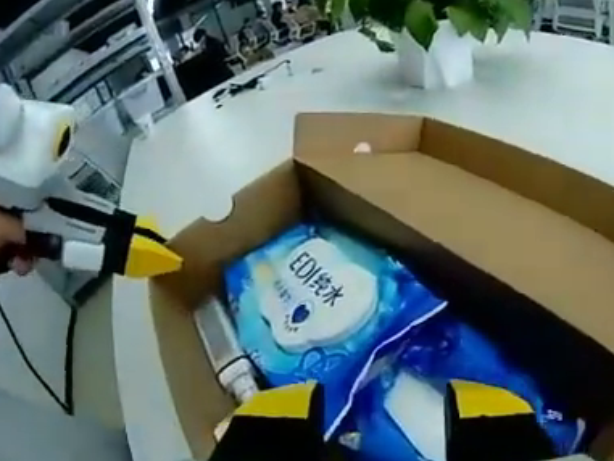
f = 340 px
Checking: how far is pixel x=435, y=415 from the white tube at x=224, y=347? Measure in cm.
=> 15.9 cm
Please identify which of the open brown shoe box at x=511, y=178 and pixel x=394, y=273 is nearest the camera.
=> pixel x=394, y=273
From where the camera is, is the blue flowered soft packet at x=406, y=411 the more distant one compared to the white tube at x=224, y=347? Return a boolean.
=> false
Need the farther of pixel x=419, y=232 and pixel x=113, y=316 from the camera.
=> pixel x=113, y=316
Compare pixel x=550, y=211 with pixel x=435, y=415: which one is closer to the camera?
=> pixel x=435, y=415
